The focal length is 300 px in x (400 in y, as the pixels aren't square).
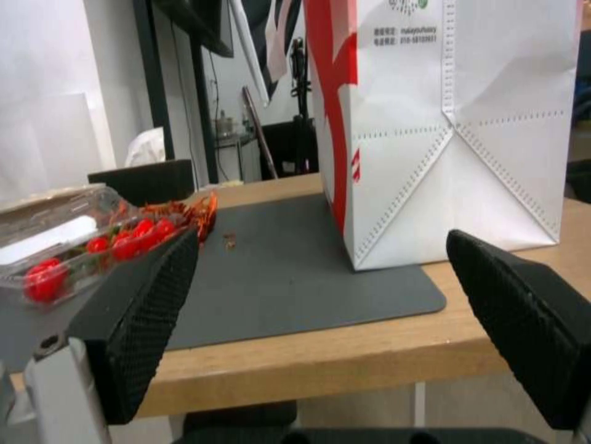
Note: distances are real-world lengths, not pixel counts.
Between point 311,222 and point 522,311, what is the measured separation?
0.358 m

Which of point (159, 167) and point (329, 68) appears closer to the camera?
point (329, 68)

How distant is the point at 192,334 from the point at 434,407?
121.0cm

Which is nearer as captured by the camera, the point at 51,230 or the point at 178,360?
the point at 178,360

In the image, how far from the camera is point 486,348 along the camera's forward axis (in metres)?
0.177

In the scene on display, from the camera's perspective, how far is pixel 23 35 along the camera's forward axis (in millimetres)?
784

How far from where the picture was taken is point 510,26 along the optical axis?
0.791 feet

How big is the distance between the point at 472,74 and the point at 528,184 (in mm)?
89

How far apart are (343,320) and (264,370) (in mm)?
64

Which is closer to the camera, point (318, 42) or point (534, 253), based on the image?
point (534, 253)

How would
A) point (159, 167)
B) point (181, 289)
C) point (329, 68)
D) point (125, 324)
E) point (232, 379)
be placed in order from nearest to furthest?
point (125, 324) < point (181, 289) < point (232, 379) < point (329, 68) < point (159, 167)

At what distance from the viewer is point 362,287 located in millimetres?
254

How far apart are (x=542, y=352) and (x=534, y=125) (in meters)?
0.241

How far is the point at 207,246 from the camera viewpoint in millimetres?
425

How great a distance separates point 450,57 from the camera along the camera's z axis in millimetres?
247

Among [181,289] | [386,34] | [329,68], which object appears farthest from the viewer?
[329,68]

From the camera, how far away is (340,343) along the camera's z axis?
0.643ft

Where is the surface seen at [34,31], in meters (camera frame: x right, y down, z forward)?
(-0.682, -0.371, 0.782)

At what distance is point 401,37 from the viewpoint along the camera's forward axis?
9.60 inches

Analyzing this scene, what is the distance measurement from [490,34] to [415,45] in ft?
0.202

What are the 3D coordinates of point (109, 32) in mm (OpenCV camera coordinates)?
(-540, -408, 863)

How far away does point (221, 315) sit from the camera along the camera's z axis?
25.3 cm

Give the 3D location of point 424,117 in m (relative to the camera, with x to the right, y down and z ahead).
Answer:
(0.109, -0.066, 0.255)
